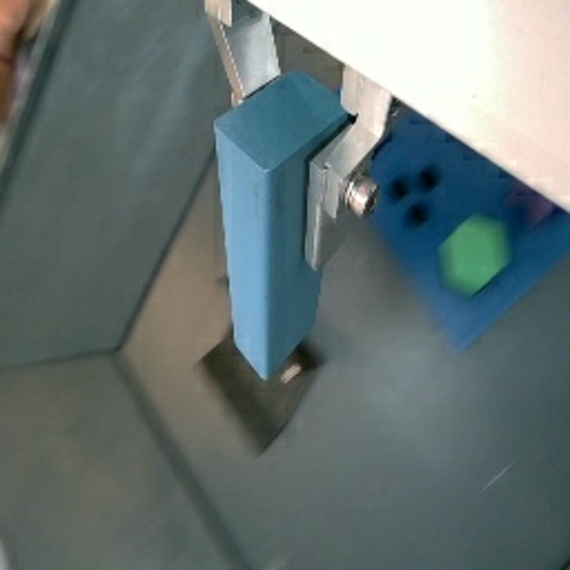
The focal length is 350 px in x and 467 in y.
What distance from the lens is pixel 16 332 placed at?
0.515 meters

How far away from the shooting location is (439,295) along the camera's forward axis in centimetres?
31.5

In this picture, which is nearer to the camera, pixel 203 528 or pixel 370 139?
pixel 370 139

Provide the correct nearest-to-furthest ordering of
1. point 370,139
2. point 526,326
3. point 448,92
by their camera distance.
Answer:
point 448,92, point 370,139, point 526,326

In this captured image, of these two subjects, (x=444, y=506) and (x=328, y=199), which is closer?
(x=328, y=199)

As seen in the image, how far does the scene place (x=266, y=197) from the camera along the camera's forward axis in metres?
0.112

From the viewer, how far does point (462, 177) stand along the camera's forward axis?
1.023 feet

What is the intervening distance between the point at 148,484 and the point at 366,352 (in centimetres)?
32.2

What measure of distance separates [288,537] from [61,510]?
29.4 cm

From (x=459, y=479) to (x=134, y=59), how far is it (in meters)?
0.522

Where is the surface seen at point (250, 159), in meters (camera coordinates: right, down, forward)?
(-0.009, -0.029, 0.109)

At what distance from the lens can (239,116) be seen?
0.385ft

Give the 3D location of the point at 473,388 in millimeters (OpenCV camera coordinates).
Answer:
(193, 77, 343)

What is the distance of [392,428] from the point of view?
14.72 inches

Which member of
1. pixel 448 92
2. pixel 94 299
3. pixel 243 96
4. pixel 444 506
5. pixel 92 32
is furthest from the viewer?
pixel 94 299

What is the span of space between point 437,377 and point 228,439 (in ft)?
0.878

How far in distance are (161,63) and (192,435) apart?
1.238 feet

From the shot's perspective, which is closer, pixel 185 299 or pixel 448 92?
pixel 448 92

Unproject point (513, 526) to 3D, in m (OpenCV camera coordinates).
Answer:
(0.220, 0.170, 0.323)

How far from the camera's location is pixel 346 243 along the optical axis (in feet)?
1.331

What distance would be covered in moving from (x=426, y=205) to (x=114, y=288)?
438 mm

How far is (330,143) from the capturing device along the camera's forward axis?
117 millimetres

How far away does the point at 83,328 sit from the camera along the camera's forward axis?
20.98 inches
